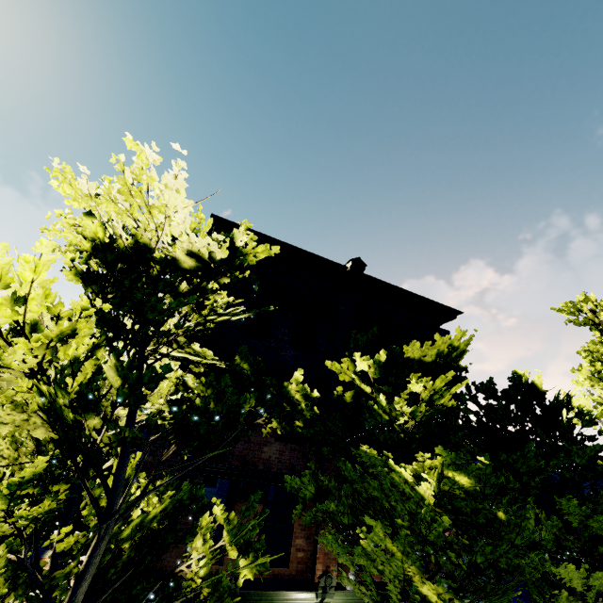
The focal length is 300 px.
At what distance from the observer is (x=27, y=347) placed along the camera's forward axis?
2773mm

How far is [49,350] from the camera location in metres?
2.88

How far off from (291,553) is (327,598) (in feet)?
4.49

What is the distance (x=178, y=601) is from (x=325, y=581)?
18.9 ft

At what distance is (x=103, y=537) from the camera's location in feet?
12.6

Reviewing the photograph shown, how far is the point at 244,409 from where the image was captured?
5.63m

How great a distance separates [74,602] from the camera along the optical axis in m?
3.60

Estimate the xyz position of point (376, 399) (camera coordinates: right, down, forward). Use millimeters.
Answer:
(1689, 2198, 6797)

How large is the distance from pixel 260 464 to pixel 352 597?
4359 millimetres

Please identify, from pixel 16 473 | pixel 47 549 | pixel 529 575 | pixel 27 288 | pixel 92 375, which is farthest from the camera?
pixel 47 549

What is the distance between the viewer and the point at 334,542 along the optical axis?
6.01 meters

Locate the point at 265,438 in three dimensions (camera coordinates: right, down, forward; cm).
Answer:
(-110, 416, 915)

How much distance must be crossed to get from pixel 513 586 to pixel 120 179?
8959 mm

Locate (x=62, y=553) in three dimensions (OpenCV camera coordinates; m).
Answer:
(-3.73, 3.93, 4.70)

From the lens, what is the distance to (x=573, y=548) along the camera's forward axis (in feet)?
24.5

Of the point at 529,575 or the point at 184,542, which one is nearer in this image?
the point at 184,542

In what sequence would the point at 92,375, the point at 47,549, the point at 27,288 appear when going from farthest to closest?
the point at 47,549, the point at 92,375, the point at 27,288

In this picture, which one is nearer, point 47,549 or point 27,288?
point 27,288

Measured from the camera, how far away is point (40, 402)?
127 inches

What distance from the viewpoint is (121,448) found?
428cm

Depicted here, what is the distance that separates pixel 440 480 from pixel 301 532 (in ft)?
17.4

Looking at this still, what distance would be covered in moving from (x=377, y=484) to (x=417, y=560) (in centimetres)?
124

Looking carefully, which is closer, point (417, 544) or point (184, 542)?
point (184, 542)
